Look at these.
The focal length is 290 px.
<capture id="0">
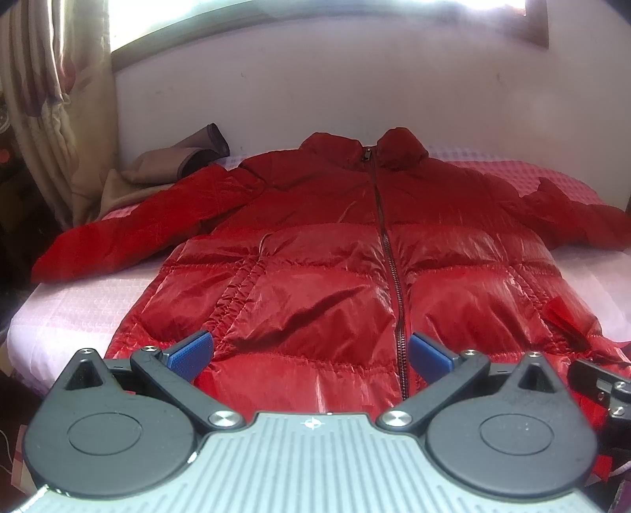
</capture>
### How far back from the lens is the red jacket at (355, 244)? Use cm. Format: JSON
{"value_cm": 29.1}

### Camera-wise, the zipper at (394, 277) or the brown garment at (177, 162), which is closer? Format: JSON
{"value": "zipper"}

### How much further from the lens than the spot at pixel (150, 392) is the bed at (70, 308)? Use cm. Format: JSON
{"value_cm": 22.4}

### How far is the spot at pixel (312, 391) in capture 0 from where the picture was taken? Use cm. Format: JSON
{"value_cm": 17.0}

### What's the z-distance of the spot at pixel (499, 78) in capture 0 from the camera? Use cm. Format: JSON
{"value_cm": 45.9}

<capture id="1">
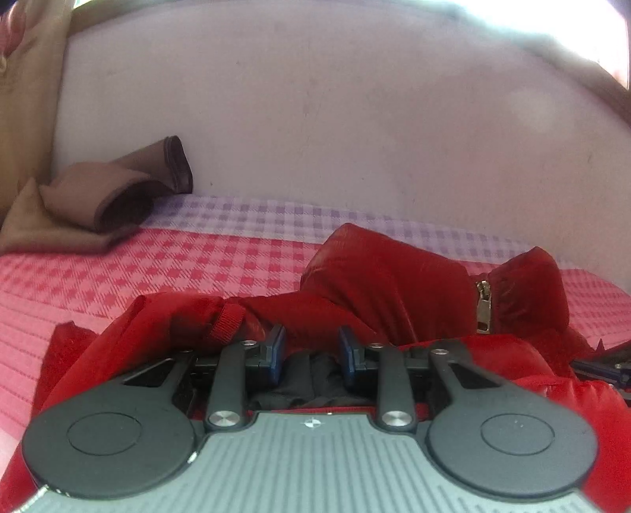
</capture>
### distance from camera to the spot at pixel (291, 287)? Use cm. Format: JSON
{"value_cm": 27.1}

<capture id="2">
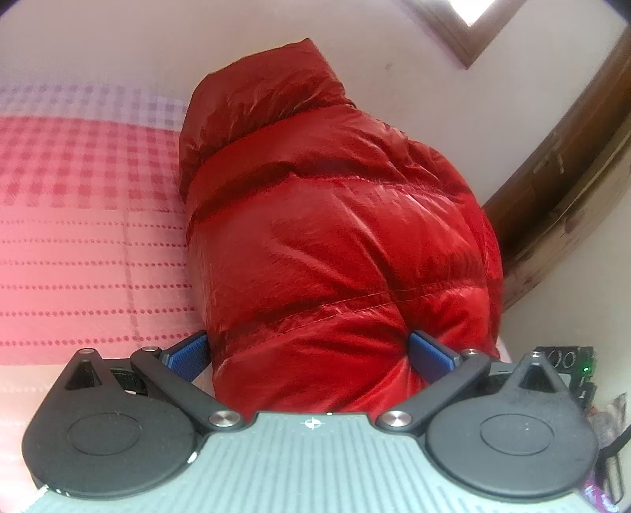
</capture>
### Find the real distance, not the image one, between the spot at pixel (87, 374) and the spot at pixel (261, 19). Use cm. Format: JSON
{"value_cm": 50.9}

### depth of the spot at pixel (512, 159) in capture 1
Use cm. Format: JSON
{"value_cm": 31.6}

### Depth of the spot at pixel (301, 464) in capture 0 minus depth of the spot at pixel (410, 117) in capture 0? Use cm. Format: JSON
{"value_cm": -51.6}

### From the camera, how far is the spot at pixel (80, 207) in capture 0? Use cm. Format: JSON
{"value_cm": 57.4}

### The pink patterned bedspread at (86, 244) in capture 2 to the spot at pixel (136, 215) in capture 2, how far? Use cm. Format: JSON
{"value_cm": 6.9}

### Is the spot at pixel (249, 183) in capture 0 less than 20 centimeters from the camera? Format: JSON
{"value": false}

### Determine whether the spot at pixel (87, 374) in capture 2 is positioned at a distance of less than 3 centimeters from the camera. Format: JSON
{"value": false}

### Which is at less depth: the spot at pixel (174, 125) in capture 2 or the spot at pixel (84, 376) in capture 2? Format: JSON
{"value": "spot at pixel (84, 376) in capture 2"}

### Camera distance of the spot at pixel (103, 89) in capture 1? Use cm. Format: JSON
{"value_cm": 31.6}

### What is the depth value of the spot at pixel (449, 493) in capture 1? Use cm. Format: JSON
{"value_cm": 4.0}

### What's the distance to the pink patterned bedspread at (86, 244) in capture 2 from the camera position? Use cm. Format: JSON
{"value_cm": 21.8}

